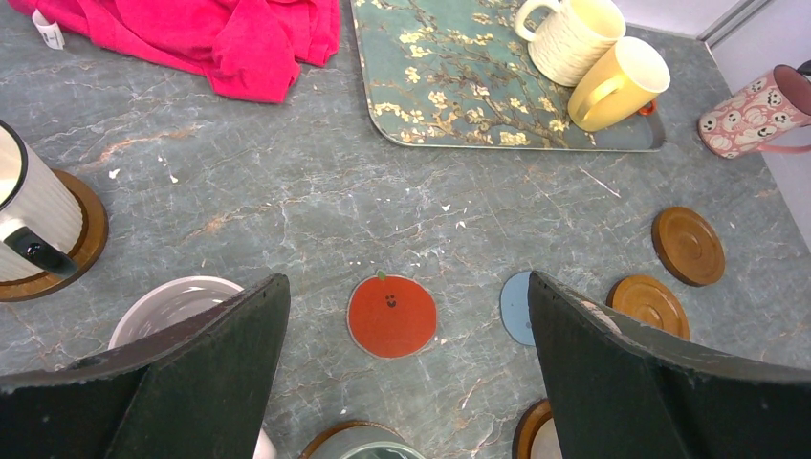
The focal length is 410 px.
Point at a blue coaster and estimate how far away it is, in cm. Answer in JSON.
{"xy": [516, 286], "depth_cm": 44.2}
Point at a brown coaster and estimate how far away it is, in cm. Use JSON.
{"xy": [685, 238], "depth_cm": 54.0}
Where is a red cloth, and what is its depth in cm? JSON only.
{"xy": [237, 42], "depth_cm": 39.5}
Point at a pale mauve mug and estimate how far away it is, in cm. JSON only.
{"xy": [767, 109], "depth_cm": 56.3}
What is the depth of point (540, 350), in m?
0.132
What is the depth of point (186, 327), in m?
0.096
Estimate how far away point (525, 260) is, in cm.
46.0
